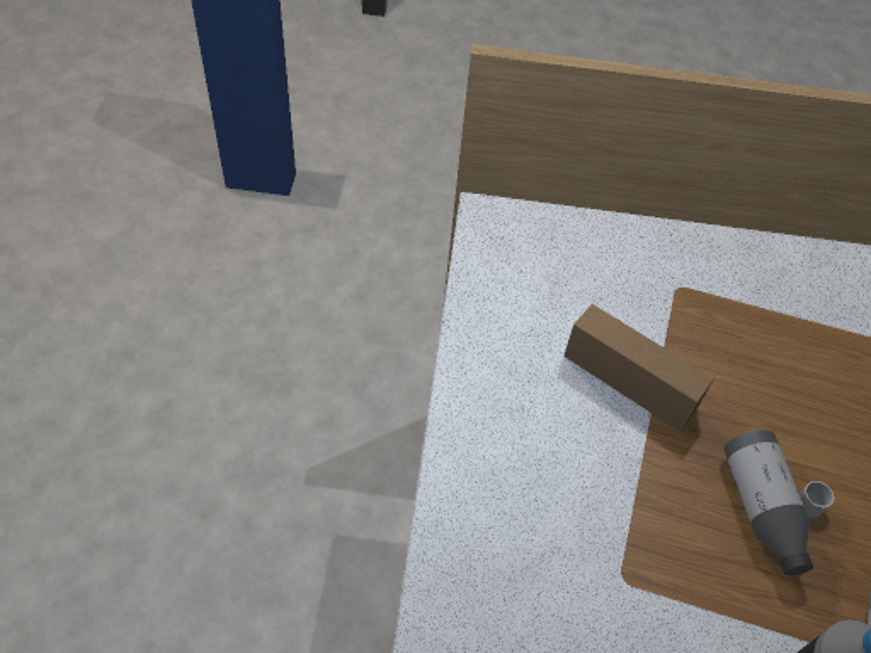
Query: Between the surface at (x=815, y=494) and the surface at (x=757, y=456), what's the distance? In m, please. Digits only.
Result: 0.10
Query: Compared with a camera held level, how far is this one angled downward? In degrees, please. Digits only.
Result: 54
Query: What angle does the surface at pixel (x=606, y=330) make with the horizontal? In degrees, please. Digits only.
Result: 1
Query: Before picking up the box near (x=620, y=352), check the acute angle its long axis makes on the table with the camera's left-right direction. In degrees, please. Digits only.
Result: 38
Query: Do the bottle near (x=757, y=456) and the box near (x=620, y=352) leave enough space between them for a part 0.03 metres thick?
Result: yep
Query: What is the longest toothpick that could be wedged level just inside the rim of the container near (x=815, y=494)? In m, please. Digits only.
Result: 0.03
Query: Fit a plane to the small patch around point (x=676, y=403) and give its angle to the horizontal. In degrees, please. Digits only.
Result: 90
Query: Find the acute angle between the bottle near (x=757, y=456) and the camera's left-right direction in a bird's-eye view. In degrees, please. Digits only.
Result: 82
